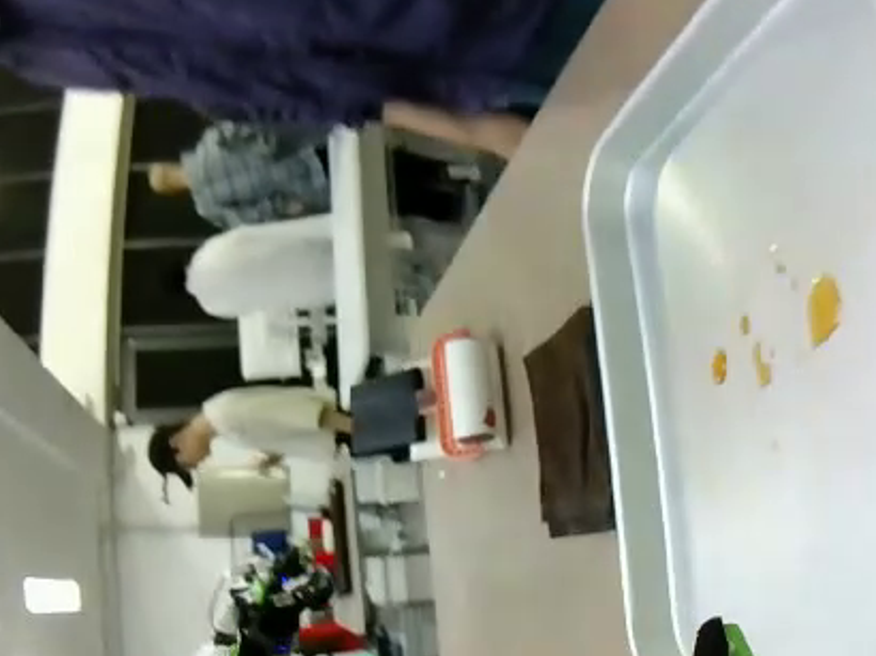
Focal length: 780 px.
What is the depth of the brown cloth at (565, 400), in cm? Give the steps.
Real span: about 16.9 cm
Edge pixels: (557, 329), (581, 533)
Span in the image = sqrt((581 - 557)^2 + (533 - 329)^2) = 205 px
Distance from the camera = focal length * real span / span in the image = 780 * 16.9 / 205 = 64.3 cm
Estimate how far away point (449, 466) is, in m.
1.08
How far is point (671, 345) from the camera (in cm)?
47.1
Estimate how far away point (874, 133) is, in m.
0.28
